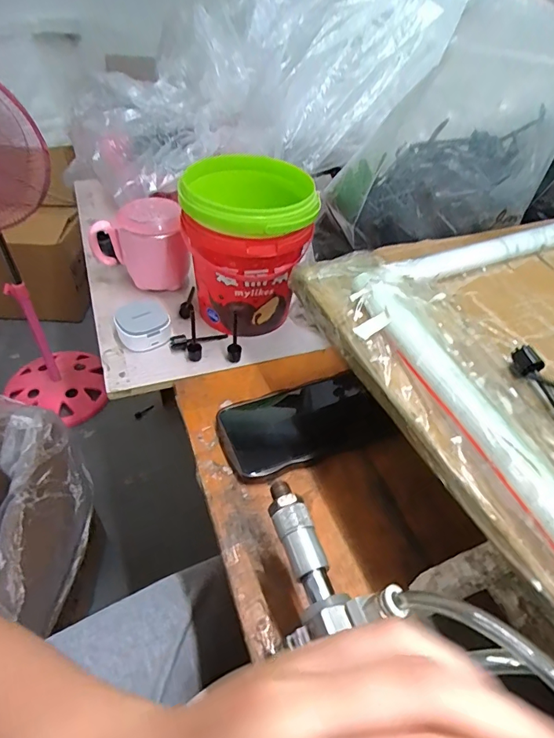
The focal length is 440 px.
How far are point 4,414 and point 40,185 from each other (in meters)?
0.495

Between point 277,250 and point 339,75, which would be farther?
point 339,75

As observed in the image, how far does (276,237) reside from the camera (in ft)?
1.326

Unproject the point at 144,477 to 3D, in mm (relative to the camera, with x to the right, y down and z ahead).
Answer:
(-358, 294, 1195)

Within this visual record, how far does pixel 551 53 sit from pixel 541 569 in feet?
1.737

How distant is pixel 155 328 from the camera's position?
1.515ft

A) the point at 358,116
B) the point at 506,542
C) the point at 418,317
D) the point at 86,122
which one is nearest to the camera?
the point at 506,542

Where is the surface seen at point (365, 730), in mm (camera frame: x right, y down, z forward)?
(23, 95, 116)

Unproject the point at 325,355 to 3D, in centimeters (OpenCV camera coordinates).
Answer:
(5.3, -1.5, 48.0)

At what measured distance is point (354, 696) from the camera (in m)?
0.125

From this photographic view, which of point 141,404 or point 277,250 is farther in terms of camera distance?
point 141,404

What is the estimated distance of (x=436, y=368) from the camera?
27.0cm

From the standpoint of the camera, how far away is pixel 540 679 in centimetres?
17.4

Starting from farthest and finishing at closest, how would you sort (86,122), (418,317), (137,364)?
(86,122) > (137,364) > (418,317)

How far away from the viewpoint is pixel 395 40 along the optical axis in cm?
48.6

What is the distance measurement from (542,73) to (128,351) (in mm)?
538

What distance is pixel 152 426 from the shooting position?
4.137ft

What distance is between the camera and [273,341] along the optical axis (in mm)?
507

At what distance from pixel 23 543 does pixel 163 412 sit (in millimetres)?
705

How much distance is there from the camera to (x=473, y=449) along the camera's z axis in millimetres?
236

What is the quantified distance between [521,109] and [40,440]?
77.3 cm

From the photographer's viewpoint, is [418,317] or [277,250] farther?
[277,250]

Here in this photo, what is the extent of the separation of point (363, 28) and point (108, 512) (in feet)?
3.739
